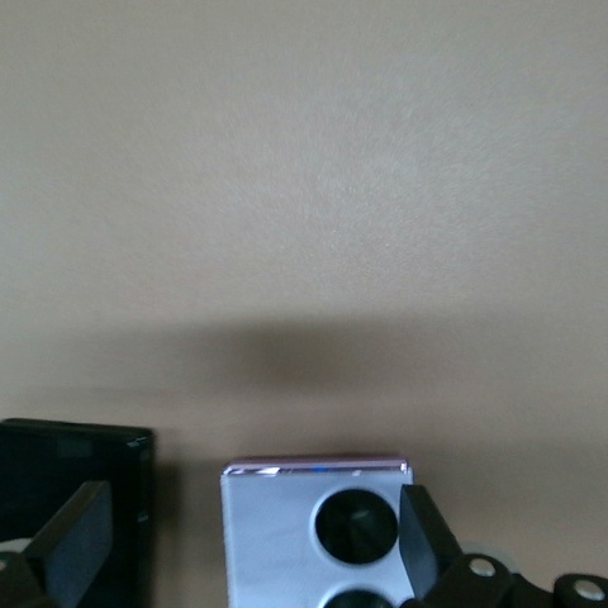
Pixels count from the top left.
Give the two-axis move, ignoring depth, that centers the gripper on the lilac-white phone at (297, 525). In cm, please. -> 1.4 centimeters right; 2.3 centimeters down
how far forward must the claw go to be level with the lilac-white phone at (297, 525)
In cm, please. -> 2.2 centimeters
